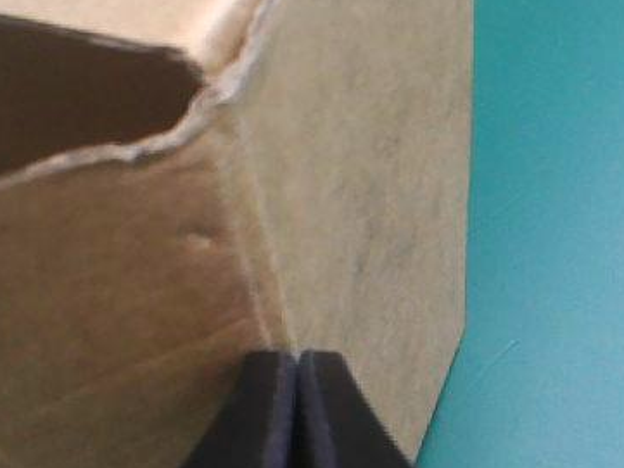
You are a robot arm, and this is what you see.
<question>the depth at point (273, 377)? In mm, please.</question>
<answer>108</answer>
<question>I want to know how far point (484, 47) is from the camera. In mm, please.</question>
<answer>343</answer>
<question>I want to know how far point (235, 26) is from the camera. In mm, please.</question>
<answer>93</answer>
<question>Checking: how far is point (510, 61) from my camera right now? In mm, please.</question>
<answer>337</answer>
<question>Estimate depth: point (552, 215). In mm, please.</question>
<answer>298</answer>
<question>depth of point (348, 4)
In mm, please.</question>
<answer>114</answer>
